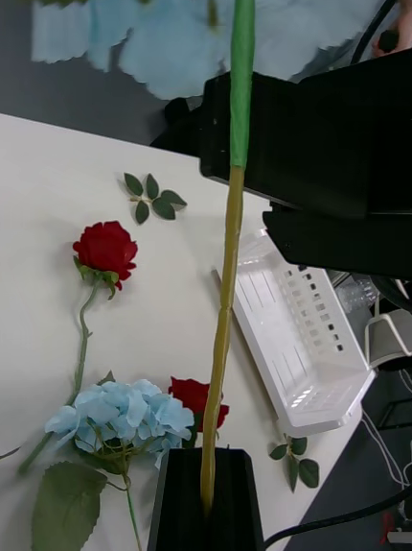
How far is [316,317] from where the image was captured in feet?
2.841

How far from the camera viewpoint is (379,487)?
2.520 metres

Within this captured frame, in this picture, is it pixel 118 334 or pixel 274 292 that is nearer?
pixel 118 334

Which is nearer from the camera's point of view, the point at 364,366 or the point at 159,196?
the point at 159,196

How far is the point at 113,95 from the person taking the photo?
6.529 ft

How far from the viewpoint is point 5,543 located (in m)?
0.331

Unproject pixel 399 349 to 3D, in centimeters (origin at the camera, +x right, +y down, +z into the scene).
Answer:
(88.8, 34.3, 171.5)

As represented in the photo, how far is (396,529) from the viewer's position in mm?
2429

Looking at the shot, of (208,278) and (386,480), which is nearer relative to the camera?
(208,278)

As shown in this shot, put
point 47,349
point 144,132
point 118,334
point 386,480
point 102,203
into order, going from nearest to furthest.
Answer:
1. point 47,349
2. point 118,334
3. point 102,203
4. point 144,132
5. point 386,480

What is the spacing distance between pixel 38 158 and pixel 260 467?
0.578m

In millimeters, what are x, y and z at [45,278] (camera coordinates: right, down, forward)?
(-196, 4, 459)

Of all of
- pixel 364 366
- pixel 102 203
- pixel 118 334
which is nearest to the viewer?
pixel 118 334

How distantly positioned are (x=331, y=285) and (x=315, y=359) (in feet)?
0.570

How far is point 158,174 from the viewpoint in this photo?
2.350 ft

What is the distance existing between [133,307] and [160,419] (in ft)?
0.603

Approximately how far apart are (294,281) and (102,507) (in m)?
0.624

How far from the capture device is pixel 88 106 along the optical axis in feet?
5.939

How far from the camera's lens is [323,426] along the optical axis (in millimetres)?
635

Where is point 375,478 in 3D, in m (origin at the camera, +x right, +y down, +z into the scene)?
(1.140, 1.370, 2.513)

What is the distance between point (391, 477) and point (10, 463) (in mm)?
3074

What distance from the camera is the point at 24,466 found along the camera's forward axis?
1.196 ft

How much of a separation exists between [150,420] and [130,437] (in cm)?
2.8
